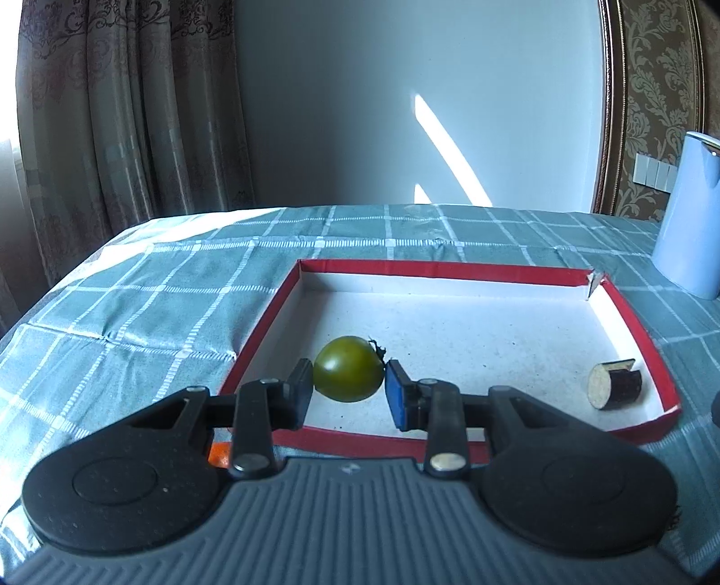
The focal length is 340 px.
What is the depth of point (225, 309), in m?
0.313
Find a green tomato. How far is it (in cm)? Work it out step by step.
Position in the image: (348, 370)
Opposite edges: (348, 402), (349, 336)
Span in the image = sqrt((349 - 348)**2 + (402 - 336)**2) = 66 px
Physical span ~ 2.9 cm
Distance = focal length * physical span / span in the image = 340 * 2.9 / 66 = 14.9 cm
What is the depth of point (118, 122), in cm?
60.3
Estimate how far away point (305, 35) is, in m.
0.895
